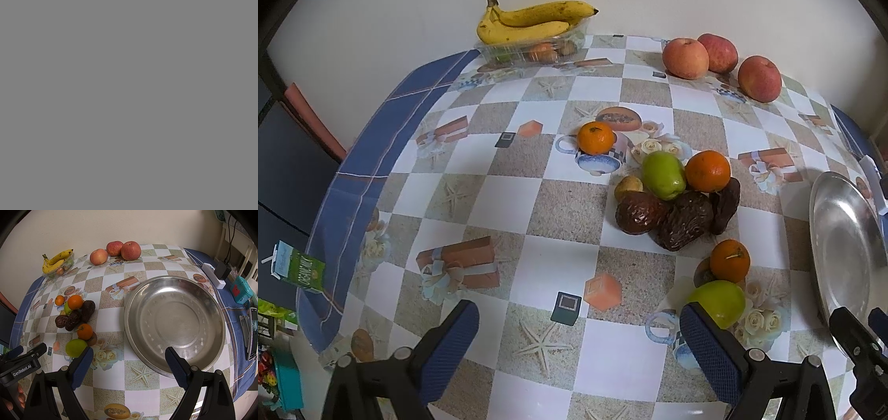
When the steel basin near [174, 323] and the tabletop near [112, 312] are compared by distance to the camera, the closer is the steel basin.
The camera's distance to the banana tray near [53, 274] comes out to 35.9 centimetres.
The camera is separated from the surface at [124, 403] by 14.5 centimetres.
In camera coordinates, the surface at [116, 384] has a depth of 16.5 centimetres.
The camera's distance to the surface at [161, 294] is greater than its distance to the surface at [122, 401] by 9.2 centimetres.
